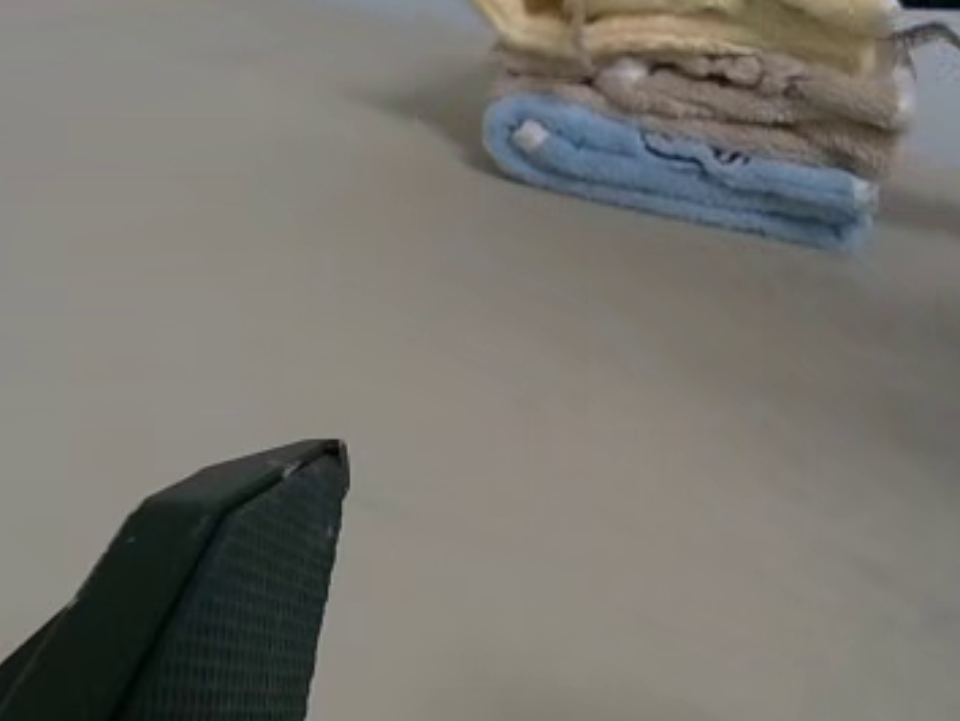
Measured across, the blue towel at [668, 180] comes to 28 mm.
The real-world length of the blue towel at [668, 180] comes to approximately 148 mm.
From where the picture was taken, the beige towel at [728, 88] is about 383 mm away.
